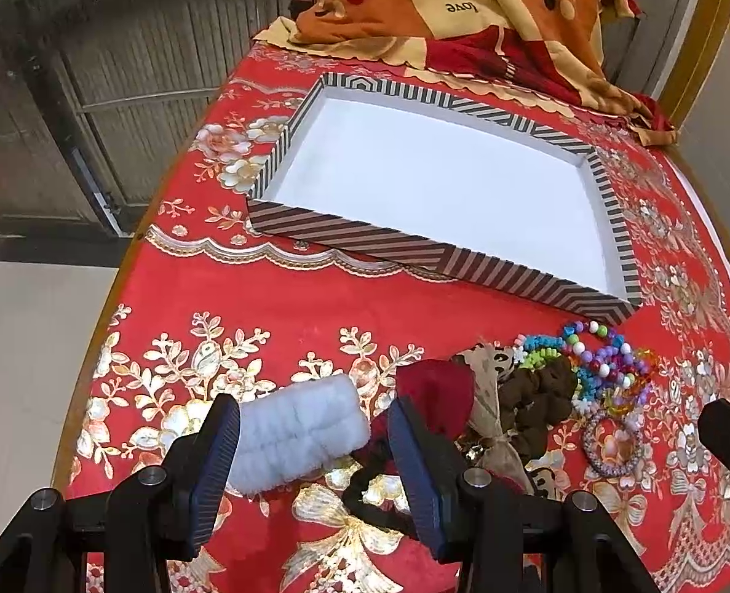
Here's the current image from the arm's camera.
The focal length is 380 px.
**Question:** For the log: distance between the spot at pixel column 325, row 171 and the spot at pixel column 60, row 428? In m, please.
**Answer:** 1.172 meters.

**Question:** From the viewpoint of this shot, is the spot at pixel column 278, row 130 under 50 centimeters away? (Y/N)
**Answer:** Y.

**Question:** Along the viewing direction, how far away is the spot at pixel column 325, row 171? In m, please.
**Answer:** 0.329 meters.

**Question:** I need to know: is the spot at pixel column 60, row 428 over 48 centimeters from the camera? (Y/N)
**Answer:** Y.

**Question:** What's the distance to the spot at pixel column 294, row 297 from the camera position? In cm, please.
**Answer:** 26.2 centimeters.

